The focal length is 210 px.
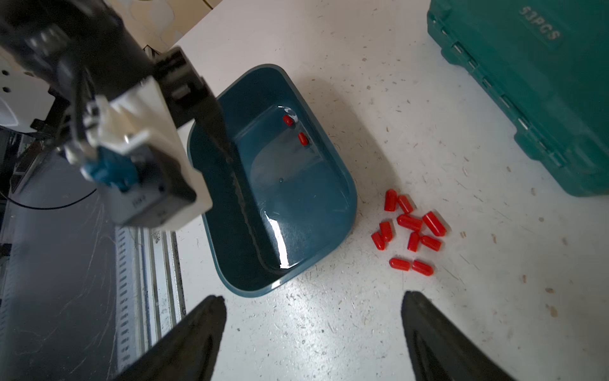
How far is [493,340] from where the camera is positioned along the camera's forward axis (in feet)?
0.592

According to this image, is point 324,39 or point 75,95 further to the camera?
point 324,39

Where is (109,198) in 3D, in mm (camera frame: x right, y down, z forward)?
(-109, 6, 116)

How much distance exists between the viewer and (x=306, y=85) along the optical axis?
31.8 cm

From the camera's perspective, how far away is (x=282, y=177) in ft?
0.963

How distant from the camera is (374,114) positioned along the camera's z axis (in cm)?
26.9

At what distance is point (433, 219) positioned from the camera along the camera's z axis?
21.0 centimetres

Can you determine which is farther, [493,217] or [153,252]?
[153,252]

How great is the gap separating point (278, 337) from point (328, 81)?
314 mm

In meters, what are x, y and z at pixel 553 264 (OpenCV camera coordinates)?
(0.205, 0.061, 0.178)

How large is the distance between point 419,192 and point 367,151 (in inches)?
2.86

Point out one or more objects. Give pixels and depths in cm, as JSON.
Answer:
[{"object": "green case", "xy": [527, 98], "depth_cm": 18.1}]

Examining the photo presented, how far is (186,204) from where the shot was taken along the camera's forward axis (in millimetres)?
126

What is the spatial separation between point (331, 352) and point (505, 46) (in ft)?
1.028

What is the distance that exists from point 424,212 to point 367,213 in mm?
57

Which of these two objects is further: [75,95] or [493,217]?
[493,217]

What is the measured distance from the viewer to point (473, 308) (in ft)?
0.622

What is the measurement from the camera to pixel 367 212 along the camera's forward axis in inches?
9.57
